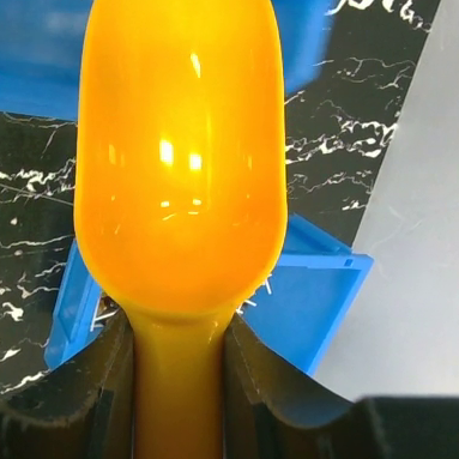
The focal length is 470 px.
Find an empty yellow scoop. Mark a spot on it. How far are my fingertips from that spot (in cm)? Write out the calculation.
Where the fingertips would meet: at (177, 307), depth ≈ 14.9 cm
Empty yellow scoop: at (181, 157), depth ≈ 10.9 cm
Ahead = object depth - fingertip depth = 10.9 - 14.9 = -4.0 cm
Right of the fingertips ≈ 0.1 cm
Down from the fingertips ≈ -4.0 cm
Distance = sqrt(ahead^2 + right^2 + down^2) = sqrt((-4.0)^2 + 0.1^2 + (-4.0)^2) = 5.7 cm
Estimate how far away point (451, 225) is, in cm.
48.6
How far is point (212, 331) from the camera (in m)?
0.114
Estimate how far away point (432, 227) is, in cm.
50.4
